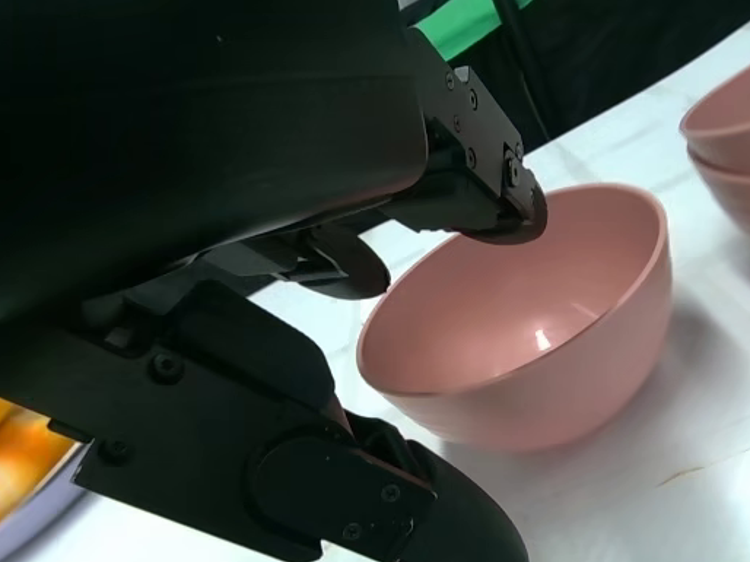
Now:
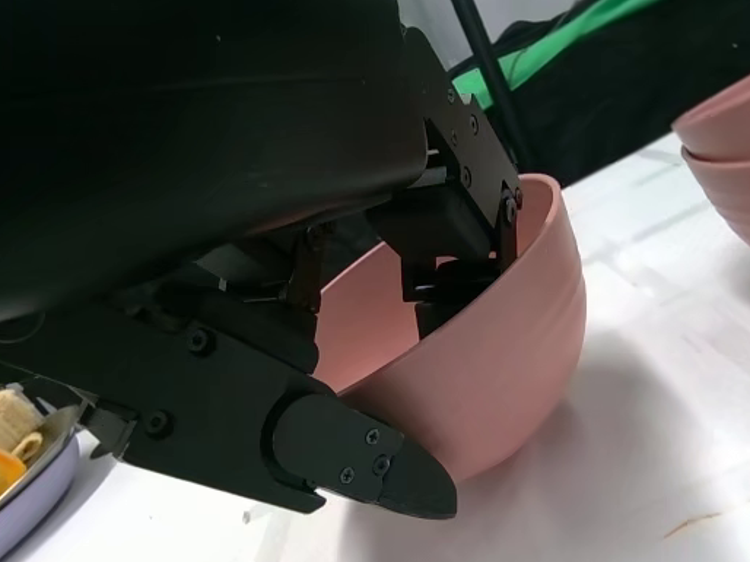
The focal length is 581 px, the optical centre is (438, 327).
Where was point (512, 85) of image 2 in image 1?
[521, 3]
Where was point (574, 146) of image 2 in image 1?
[584, 66]
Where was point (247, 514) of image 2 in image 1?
hidden
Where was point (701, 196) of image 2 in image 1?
hidden
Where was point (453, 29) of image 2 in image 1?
out of view
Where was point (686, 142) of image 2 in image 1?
[692, 147]
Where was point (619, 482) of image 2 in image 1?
[624, 438]
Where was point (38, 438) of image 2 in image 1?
hidden
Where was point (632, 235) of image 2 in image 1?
hidden
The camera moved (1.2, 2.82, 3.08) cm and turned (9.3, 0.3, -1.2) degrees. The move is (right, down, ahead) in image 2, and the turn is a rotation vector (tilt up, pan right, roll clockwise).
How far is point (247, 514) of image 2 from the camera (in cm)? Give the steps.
Same point in image 1: hidden, so can't triangulate
Depth by eye ≈ 24.6 cm
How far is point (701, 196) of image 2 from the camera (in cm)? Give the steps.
Same point in image 1: hidden, so can't triangulate
Depth by eye ≈ 31.0 cm
